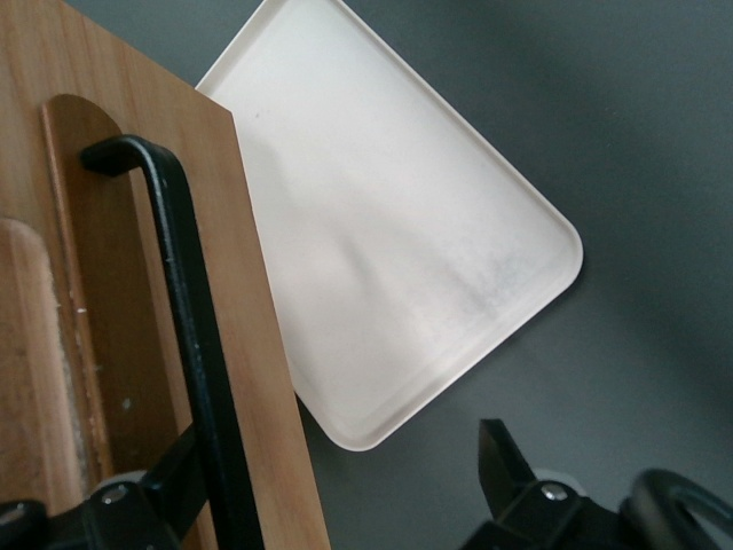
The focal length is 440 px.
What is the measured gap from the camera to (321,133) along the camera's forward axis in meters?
0.41

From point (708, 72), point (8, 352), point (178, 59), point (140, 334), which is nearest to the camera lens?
point (8, 352)

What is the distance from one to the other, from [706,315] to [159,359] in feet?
1.14

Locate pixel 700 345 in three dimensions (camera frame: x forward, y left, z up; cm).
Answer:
(31.0, -23.3, -5.0)

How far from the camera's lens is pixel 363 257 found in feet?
1.29

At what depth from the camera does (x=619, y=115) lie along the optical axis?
32.8 centimetres

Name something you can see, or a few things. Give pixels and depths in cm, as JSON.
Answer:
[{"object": "handle", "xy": [189, 320], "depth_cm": 12.4}]

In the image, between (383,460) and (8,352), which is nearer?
(8,352)

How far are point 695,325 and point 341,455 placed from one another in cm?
30.1

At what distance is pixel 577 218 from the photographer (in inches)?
13.28

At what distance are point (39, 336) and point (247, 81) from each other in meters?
0.38

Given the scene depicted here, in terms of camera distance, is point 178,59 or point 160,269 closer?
point 160,269

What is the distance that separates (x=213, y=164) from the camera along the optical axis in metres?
0.21

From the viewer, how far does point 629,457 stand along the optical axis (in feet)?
1.06

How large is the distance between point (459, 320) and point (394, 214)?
0.349 ft

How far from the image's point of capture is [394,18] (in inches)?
15.29

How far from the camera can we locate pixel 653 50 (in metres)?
0.32

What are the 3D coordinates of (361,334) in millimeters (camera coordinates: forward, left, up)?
(394, 9, -52)
